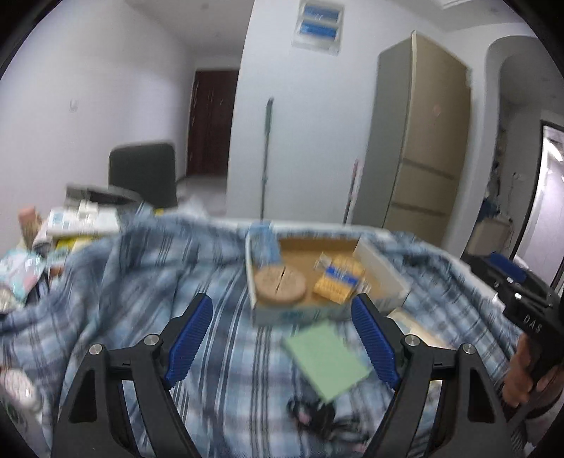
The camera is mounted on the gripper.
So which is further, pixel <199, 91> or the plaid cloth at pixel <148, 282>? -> pixel <199, 91>
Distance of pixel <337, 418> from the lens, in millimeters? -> 152
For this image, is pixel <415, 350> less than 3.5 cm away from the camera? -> no
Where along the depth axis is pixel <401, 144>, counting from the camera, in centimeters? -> 93.8
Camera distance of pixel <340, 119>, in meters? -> 1.276
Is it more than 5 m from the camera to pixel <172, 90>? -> no
